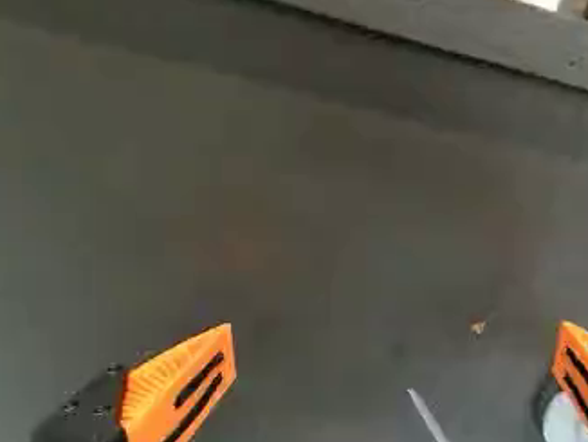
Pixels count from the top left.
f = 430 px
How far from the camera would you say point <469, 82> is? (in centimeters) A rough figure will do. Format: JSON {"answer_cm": 15}
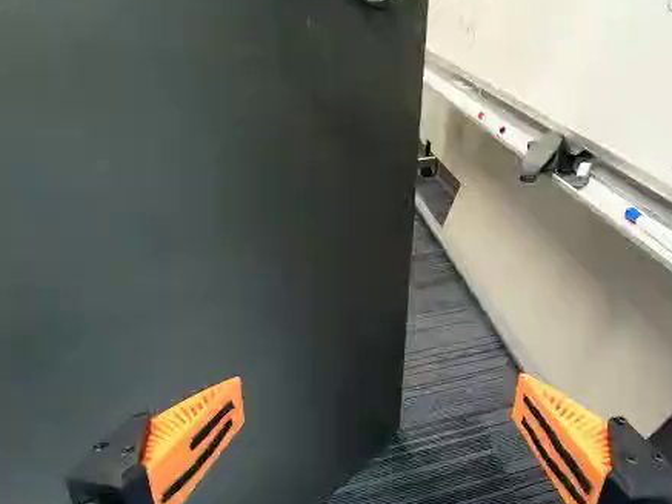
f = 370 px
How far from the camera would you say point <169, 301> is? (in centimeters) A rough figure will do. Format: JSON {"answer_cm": 37}
